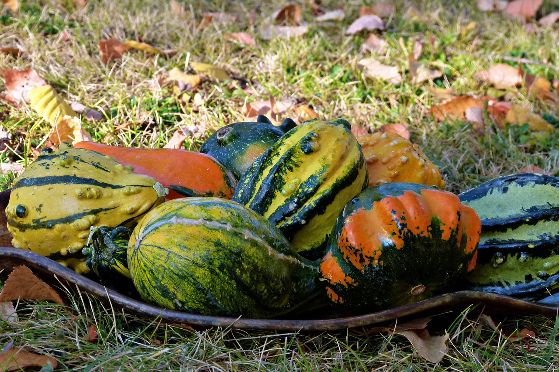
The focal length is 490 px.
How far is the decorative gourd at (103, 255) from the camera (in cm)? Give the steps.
Edges: (106, 226), (106, 283)
Actual span ~ 23.2 cm
Span in the image = 283 - 226 = 57 px
Depth = focal length * actual span / span in the image = 490 * 23.2 / 57 = 199.4 cm
